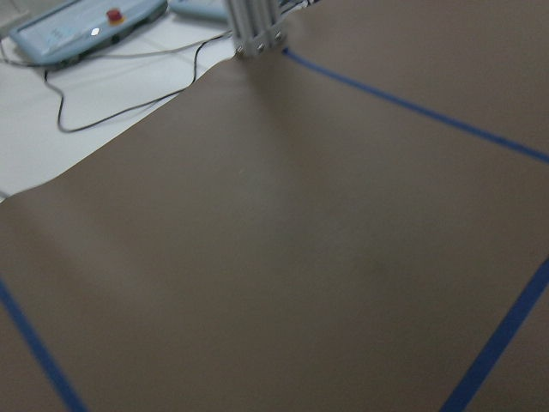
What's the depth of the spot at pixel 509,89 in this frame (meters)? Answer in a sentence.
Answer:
The spot at pixel 509,89 sits 0.382 meters from the camera.
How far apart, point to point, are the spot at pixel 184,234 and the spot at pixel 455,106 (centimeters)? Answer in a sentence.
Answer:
The spot at pixel 455,106 lies at a distance from the spot at pixel 184,234 of about 28.1 centimeters.
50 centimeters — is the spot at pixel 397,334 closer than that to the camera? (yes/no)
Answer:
Yes
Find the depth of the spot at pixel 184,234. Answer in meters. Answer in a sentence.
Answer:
The distance between the lens and the spot at pixel 184,234 is 0.339 meters.
